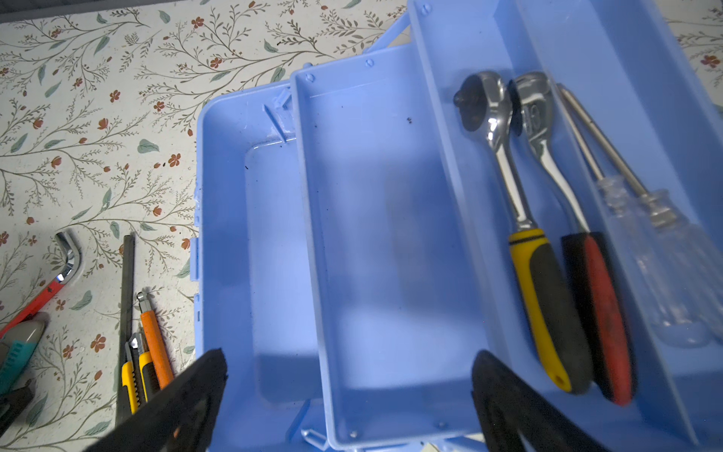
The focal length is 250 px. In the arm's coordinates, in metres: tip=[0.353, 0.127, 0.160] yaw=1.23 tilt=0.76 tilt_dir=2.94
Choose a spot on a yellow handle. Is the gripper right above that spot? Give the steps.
Yellow handle: pixel (548, 305)
Spot straight below the gripper: (360, 338)
Error right in the image ≈ 0.088 m
Error up in the image ≈ 0.019 m
Image right, in the arm's axes = (cos(yaw), sin(yaw)) = (cos(1.23), sin(1.23)) = (0.334, 0.942)
Image up, in the arm's axes = (-sin(yaw), cos(yaw)) = (-0.942, 0.334)
Move = error right · image right + error up · image up = 0.088 · (0.334, 0.942) + 0.019 · (-0.942, 0.334) = (0.011, 0.089) m
Goal = tip + move = (0.353, 0.127) + (0.011, 0.089) = (0.364, 0.216) m
Distance to move = √(0.011² + 0.089²) = 0.090 m
Lined up (within 0.02 m)? 0.090 ≥ 0.02, so no
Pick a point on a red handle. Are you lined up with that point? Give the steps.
Red handle: pixel (603, 313)
Spot straight below the gripper: (360, 338)
Error right in the image ≈ 0.106 m
Error up in the image ≈ 0.016 m
Image right, in the arm's axes = (cos(yaw), sin(yaw)) = (cos(1.23), sin(1.23)) = (0.334, 0.942)
Image up, in the arm's axes = (-sin(yaw), cos(yaw)) = (-0.942, 0.334)
Move = error right · image right + error up · image up = 0.106 · (0.334, 0.942) + 0.016 · (-0.942, 0.334) = (0.020, 0.105) m
Goal = tip + move = (0.353, 0.127) + (0.020, 0.105) = (0.373, 0.232) m
Distance to move = √(0.020² + 0.105²) = 0.107 m
Lined up (within 0.02 m)? 0.107 ≥ 0.02, so no
